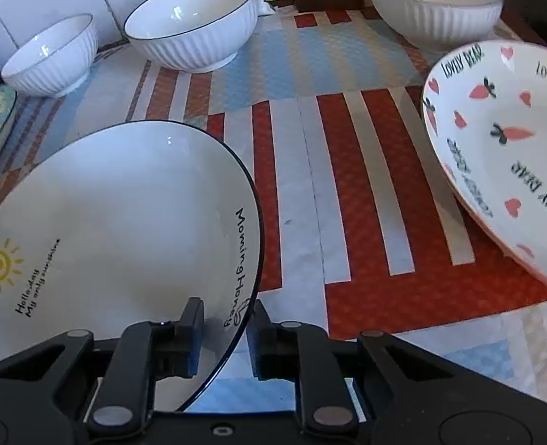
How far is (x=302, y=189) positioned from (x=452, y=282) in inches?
3.87

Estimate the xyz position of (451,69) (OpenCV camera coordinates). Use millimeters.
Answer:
(122, -100, 213)

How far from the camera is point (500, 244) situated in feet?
0.467

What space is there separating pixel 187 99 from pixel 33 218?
0.501 ft

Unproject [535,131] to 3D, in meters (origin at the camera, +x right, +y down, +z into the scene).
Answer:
(0.180, -0.060, 0.201)

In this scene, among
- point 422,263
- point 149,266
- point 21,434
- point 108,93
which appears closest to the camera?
point 21,434

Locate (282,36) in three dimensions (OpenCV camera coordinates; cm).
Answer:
(1.3, -17.3, 31.8)

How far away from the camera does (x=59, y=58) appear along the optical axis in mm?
291

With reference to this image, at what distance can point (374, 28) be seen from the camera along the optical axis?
30.6 centimetres

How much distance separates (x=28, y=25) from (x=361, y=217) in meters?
0.471

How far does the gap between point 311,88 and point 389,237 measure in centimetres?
13.6

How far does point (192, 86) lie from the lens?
0.297 meters

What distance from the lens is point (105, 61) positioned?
1.203 ft

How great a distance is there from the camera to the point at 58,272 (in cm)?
20.4

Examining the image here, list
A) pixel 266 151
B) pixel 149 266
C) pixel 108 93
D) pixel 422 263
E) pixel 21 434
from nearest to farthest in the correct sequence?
pixel 21 434, pixel 422 263, pixel 149 266, pixel 266 151, pixel 108 93

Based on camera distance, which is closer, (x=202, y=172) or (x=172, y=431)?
(x=172, y=431)

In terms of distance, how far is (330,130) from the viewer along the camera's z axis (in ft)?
0.784

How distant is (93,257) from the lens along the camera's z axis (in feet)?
0.685

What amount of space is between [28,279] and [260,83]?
223 millimetres

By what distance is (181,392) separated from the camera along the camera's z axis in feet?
0.410

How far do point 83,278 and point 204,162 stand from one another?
101 mm

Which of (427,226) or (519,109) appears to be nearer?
(427,226)

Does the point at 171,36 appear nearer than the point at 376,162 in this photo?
No
